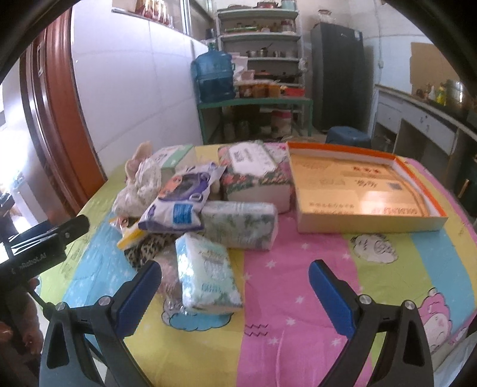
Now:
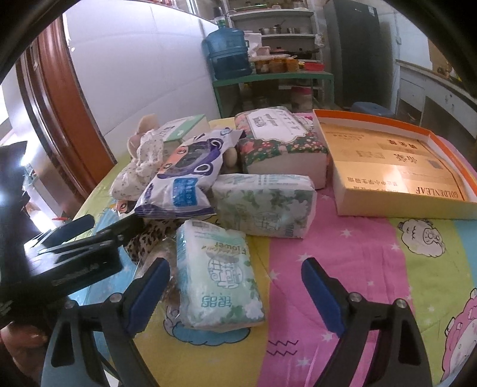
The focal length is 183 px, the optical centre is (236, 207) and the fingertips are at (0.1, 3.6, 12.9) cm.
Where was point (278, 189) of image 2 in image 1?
[250, 214]
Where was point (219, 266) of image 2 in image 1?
[211, 266]
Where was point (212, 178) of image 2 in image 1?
[202, 204]
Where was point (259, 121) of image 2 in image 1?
[238, 155]
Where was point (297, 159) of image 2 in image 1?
[265, 190]
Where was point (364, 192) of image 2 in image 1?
[320, 215]
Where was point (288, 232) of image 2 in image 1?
[257, 245]
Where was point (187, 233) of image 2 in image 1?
[187, 242]
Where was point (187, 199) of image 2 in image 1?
[185, 219]
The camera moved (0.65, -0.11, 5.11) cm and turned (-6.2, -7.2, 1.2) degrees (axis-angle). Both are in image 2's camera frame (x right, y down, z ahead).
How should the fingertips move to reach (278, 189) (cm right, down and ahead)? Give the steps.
Same point in image 1: (250, 214)
Lens distortion: small
With the camera's turn undone = (250, 214) rotated by (6.2, 7.2, -1.2) degrees = (273, 194)
Parallax in x = 273 - 278 = -5 px, too small to triangulate
Depth by eye ≈ 12.4 cm
Right of the camera = (x - centre x) * depth / focal length = (278 - 236) * 12.4 / 183 = 2.8 cm
Down from the camera = (y - centre y) * depth / focal length = (189 - 207) * 12.4 / 183 = -1.2 cm
Offset = (right, down, depth) - fingertips = (2.8, -1.2, 12.4) - (0.1, 3.6, 12.9) = (2.7, -4.8, -0.5) cm
Between the fingers? no
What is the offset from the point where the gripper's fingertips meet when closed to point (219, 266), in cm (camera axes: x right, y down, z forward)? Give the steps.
Same point in image 1: (211, 266)
Lens distortion: small
With the camera's turn undone = (211, 266) rotated by (6.2, 7.2, -1.2) degrees = (236, 245)
Parallax in y = 245 - 266 = -21 px
Pixels from centre = 245 - 207 = 38 px
Depth = (focal length * move down - pixels from centre * move ahead) / parallax = (183 * (-0.11) - 38 * 5.11) / (-21) = (-20.13 - 194.18) / (-21) = -214.31 / (-21) = 10.2 cm
Right of the camera = (x - centre x) * depth / focal length = (219 - 236) * 10.2 / 183 = -0.9 cm
Down from the camera = (y - centre y) * depth / focal length = (266 - 207) * 10.2 / 183 = 3.3 cm
Offset = (right, down, depth) - fingertips = (-0.9, 3.3, 10.2) - (0.1, 3.6, 12.9) = (-1.0, -0.3, -2.7) cm
Between the fingers? maybe
